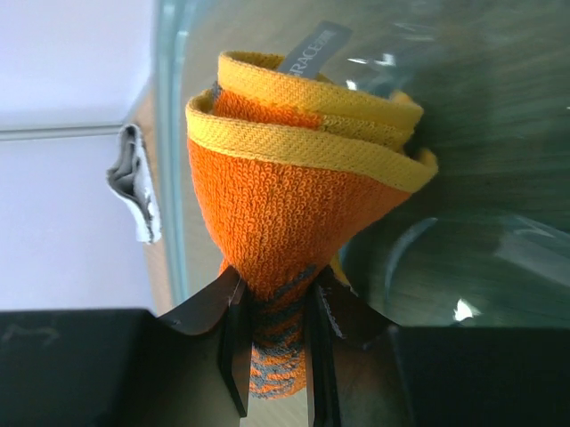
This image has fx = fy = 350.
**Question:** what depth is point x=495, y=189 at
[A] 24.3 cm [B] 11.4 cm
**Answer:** B

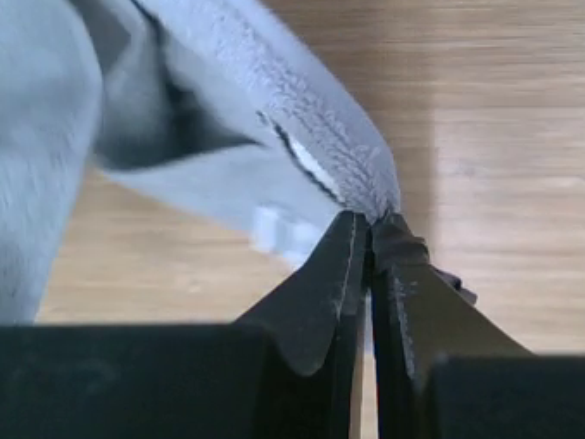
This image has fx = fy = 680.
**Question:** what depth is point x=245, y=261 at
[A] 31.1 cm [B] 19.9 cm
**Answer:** A

